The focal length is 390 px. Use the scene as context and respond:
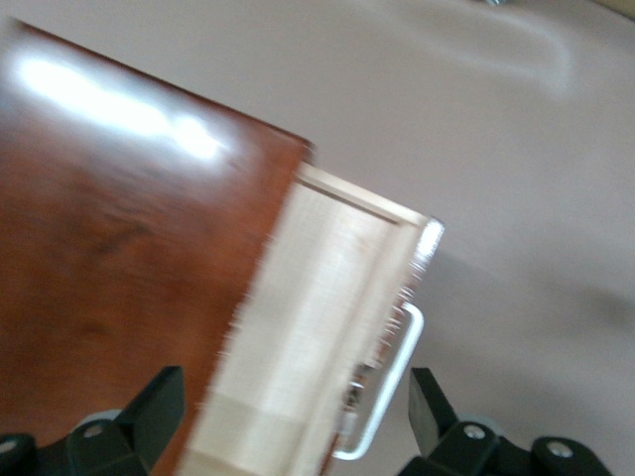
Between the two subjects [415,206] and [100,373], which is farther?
[415,206]

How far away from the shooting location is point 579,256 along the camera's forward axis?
0.514 metres

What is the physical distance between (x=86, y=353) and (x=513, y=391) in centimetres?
50.9

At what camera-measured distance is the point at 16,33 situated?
0.305m

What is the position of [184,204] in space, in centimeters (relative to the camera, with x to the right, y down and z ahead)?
(-10.8, -3.0, 30.5)

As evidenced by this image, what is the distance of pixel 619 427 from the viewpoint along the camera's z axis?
51.7cm

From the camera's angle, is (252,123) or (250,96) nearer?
(252,123)

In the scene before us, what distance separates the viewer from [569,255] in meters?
0.514

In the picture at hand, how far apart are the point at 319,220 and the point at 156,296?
0.170m

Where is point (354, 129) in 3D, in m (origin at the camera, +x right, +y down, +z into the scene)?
(0.045, -0.151, 0.512)

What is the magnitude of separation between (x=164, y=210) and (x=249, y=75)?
11.32 inches

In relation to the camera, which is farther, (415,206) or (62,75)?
(415,206)

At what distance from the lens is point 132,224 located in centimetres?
30.5

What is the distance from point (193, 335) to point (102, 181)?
0.469 feet

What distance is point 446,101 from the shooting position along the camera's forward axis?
0.511 m

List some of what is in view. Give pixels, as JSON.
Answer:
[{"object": "white handle", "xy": [387, 398]}]

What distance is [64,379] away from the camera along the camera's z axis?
30.9cm

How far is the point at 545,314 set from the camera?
1.691 feet
